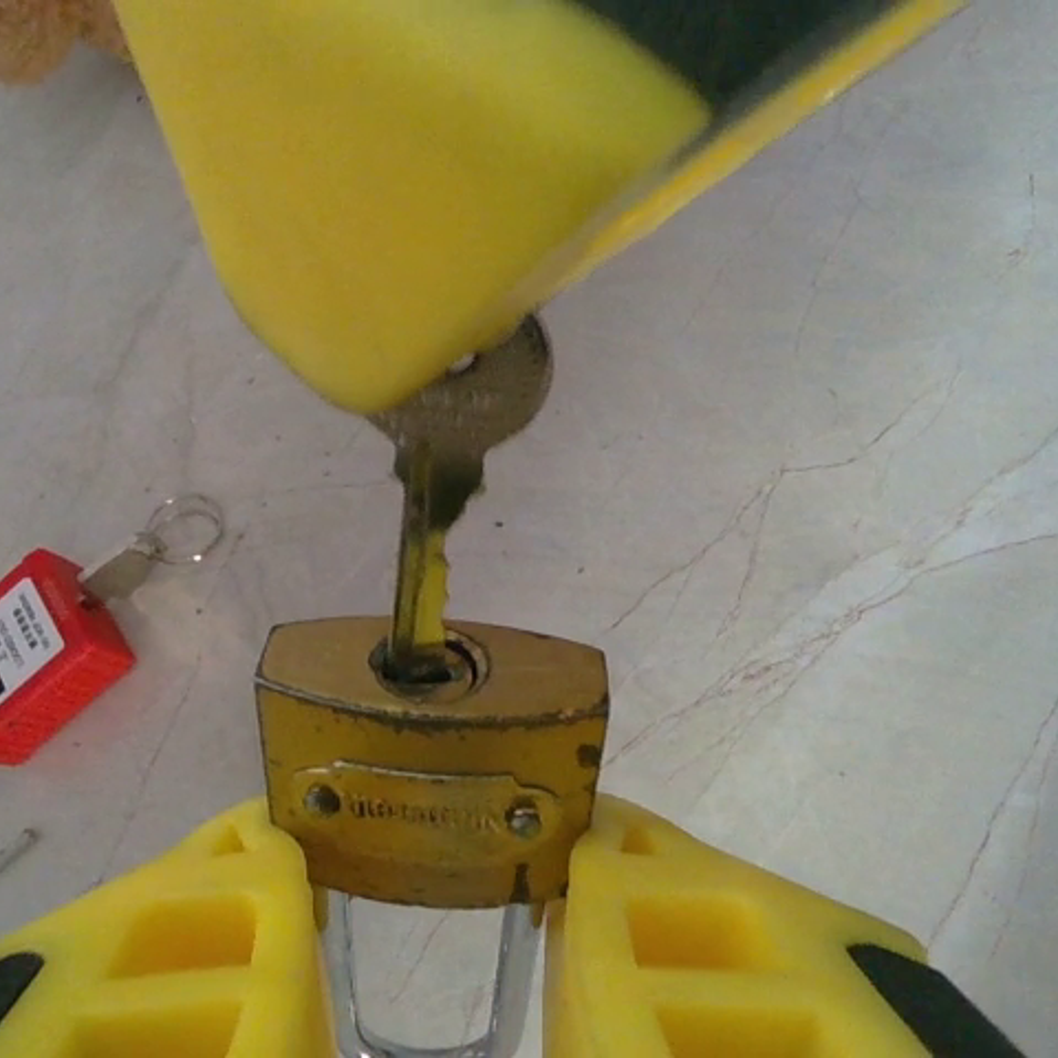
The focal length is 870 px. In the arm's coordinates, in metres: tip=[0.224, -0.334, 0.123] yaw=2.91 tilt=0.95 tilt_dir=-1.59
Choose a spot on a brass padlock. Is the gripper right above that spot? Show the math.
Brass padlock: pixel (430, 761)
Where the gripper would land: (440, 859)
Gap right in the picture ≈ 0.007 m
Gap up in the picture ≈ 0.005 m
Picture right, in the arm's axes = (cos(yaw), sin(yaw)) = (cos(2.91), sin(2.91)) = (-0.973, 0.230)
Picture up, in the arm's axes = (-sin(yaw), cos(yaw)) = (-0.230, -0.973)
Move = gap right × picture right + gap up × picture up = 0.007 × (-0.973, 0.230) + 0.005 × (-0.230, -0.973) = (-0.008, -0.003) m
Goal = tip + move = (0.224, -0.334) + (-0.008, -0.003) = (0.216, -0.337) m
Distance to move = √((-0.008)² + (-0.003)²) = 0.009 m
Lined up (within 0.02 m)? 0.009 < 0.02, so yes
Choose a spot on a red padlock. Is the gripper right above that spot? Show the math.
Red padlock: pixel (23, 655)
Where the gripper would land: (440, 859)
Gap right in the picture ≈ -0.137 m
Gap up in the picture ≈ 0.062 m
Picture right, in the arm's axes = (cos(yaw), sin(yaw)) = (cos(2.91), sin(2.91)) = (-0.973, 0.230)
Picture up, in the arm's axes = (-sin(yaw), cos(yaw)) = (-0.230, -0.973)
Move = gap right × picture right + gap up × picture up = -0.137 × (-0.973, 0.230) + 0.062 × (-0.230, -0.973) = (0.119, -0.092) m
Goal = tip + move = (0.224, -0.334) + (0.119, -0.092) = (0.343, -0.426) m
Distance to move = √(0.119² + (-0.092)²) = 0.150 m
Lined up (within 0.02 m)? 0.150 ≥ 0.02, so no
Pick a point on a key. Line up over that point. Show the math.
Key: pixel (457, 430)
Where the gripper would land: (440, 859)
Gap right in the picture ≈ 0.013 m
Gap up in the picture ≈ 0.027 m
Picture right, in the arm's axes = (cos(yaw), sin(yaw)) = (cos(2.91), sin(2.91)) = (-0.973, 0.230)
Picture up, in the arm's axes = (-sin(yaw), cos(yaw)) = (-0.230, -0.973)
Move = gap right × picture right + gap up × picture up = 0.013 × (-0.973, 0.230) + 0.027 × (-0.230, -0.973) = (-0.019, -0.023) m
Goal = tip + move = (0.224, -0.334) + (-0.019, -0.023) = (0.205, -0.357) m
Distance to move = √((-0.019)² + (-0.023)²) = 0.030 m
Lined up before the move (within 0.02 m)? 0.030 ≥ 0.02, so no
